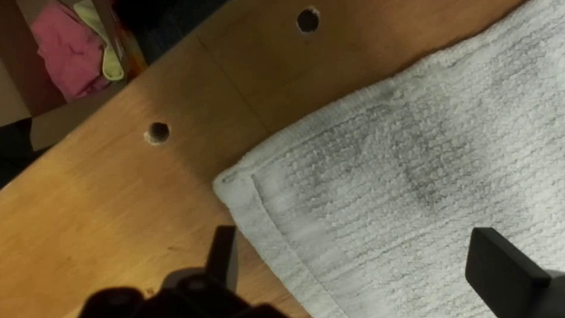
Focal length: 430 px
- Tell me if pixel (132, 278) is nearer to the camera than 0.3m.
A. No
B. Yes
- B.
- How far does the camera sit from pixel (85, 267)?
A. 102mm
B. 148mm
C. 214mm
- C.
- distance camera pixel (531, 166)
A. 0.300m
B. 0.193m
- B.
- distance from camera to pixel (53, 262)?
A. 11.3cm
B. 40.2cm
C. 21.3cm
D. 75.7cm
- C.
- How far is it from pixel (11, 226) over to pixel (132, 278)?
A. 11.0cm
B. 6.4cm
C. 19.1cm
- B.
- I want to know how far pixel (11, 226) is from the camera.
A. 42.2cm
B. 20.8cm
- B.
